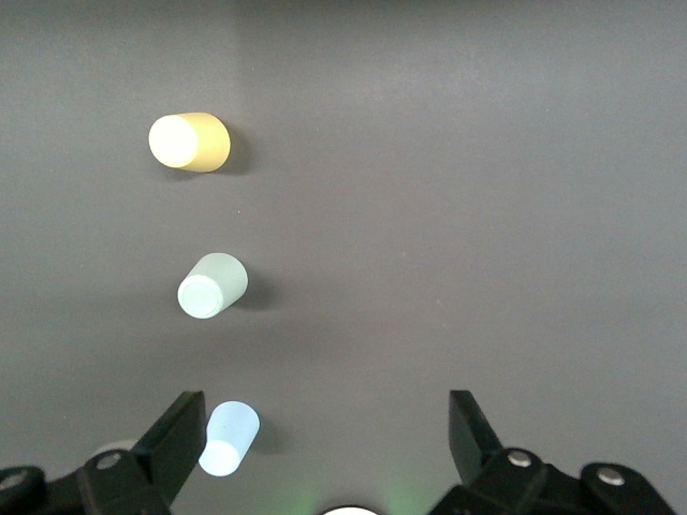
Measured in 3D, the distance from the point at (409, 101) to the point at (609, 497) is 50.6 cm.
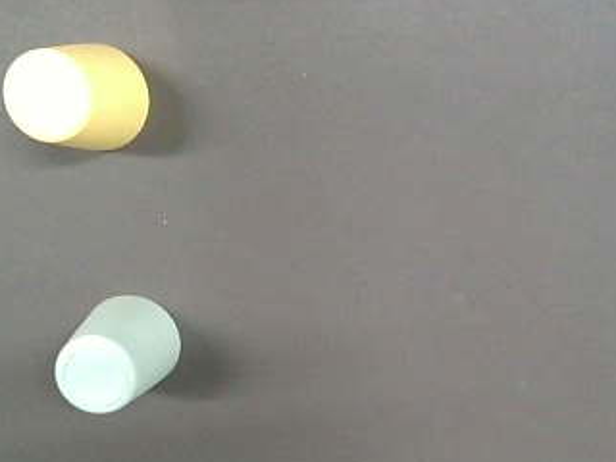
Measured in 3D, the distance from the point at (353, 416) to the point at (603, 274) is 22.5 cm.
